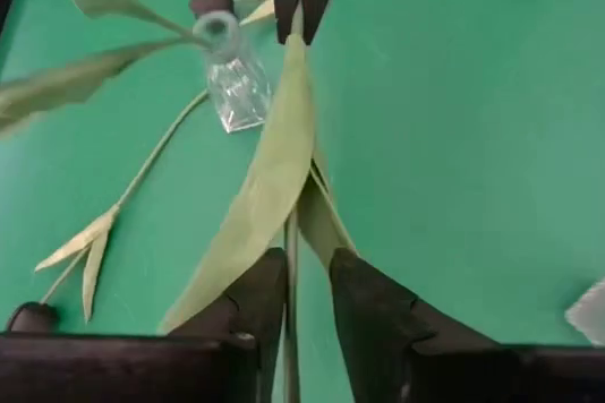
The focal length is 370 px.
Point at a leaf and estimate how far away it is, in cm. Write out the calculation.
Pixel: (92, 267)
Opposite edges: (83, 309), (100, 235)
Span in pixels = √((100 - 83)² + (309 - 235)²) = 76 px
Real span ≈ 7.0 cm
Depth = focal length × real span / span in pixels = 370 × 7.0 / 76 = 34.1 cm
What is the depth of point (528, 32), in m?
0.347
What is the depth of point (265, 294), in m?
0.075
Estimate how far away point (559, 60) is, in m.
0.337
